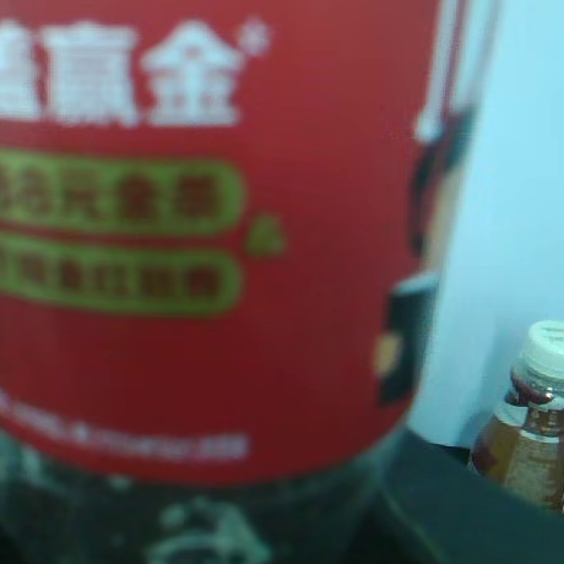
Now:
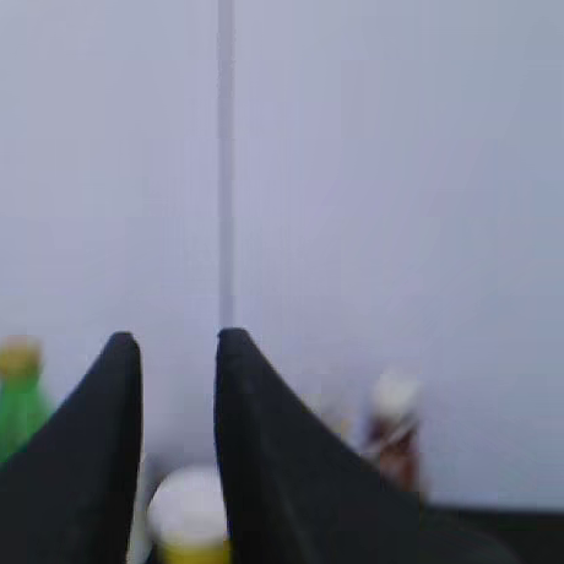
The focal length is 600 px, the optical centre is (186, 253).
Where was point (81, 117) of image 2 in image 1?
out of view
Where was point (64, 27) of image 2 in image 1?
out of view
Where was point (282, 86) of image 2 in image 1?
out of view
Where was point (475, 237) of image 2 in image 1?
out of view
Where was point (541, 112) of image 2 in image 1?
out of view
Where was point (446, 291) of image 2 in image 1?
out of view
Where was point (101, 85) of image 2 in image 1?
out of view
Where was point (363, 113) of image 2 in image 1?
out of view
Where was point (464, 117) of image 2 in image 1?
out of view
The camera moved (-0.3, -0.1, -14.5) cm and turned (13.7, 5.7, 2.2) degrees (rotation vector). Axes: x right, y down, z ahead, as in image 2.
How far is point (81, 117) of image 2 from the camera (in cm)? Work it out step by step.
In image 1: out of view, so can't triangulate
Depth by eye ≈ 55.8 cm
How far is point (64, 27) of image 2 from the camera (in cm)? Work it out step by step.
In image 1: out of view, so can't triangulate
Depth by eye ≈ 53.8 cm
